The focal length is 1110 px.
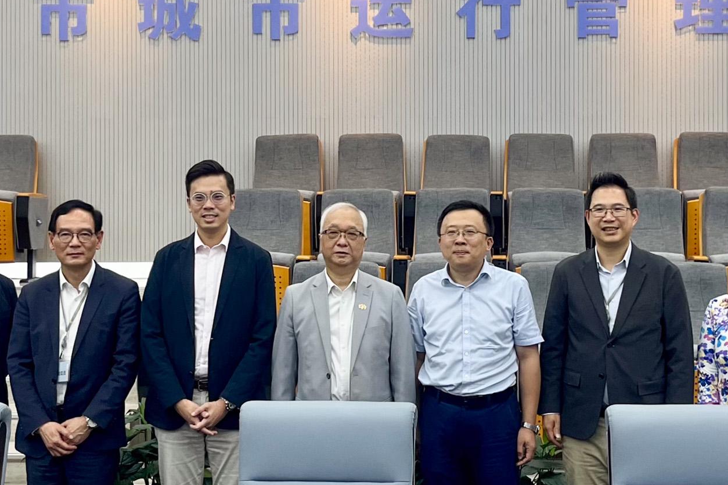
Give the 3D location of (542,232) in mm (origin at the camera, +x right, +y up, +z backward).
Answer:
(1032, 58, -6346)

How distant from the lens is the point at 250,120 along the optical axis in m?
7.72

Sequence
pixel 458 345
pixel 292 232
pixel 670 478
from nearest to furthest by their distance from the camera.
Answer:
pixel 670 478, pixel 458 345, pixel 292 232

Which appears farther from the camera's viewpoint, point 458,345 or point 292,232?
point 292,232

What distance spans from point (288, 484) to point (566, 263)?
1203 millimetres

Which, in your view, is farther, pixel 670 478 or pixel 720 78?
pixel 720 78

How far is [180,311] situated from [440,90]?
4.52 meters

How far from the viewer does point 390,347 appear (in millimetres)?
3315

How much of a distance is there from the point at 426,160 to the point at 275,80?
1233mm

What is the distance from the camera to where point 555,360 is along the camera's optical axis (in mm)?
3273

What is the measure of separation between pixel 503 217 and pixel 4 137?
11.4ft

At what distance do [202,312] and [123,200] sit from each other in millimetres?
4514

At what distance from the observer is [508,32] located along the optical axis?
7543 millimetres

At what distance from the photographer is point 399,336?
331cm

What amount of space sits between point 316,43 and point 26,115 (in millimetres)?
2083

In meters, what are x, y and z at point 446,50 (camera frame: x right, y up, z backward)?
(0.58, 1.33, -7.60)

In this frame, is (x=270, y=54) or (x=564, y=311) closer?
(x=564, y=311)

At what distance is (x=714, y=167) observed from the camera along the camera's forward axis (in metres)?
7.15

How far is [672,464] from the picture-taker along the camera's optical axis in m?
2.50

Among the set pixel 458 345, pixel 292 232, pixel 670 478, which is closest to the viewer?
pixel 670 478

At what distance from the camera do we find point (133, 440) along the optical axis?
371cm

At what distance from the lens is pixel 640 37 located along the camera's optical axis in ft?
24.5

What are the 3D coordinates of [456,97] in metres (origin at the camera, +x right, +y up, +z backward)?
(0.64, 1.01, -7.61)
